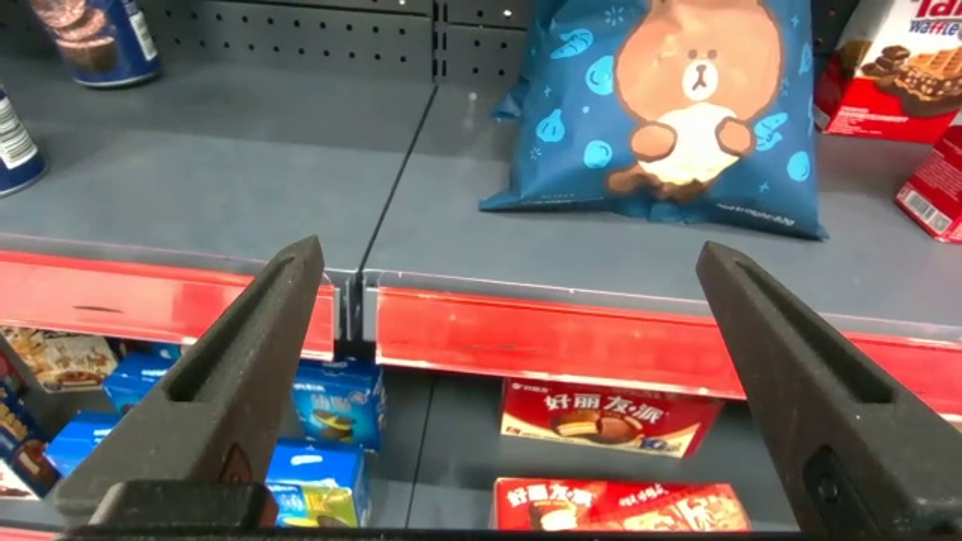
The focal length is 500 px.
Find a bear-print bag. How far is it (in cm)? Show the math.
Location: (666, 122)
Edge pixels: (527, 95), (810, 120)
Size in the image = √((810 − 527)² + (120 − 95)²) = 284 px
Actual size ≈ 16.1 cm
Depth = focal length × actual size ÷ size in the image = 500 × 16.1 ÷ 284 = 28.3 cm
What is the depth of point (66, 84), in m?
0.424
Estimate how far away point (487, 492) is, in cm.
60.7
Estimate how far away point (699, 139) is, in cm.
28.4
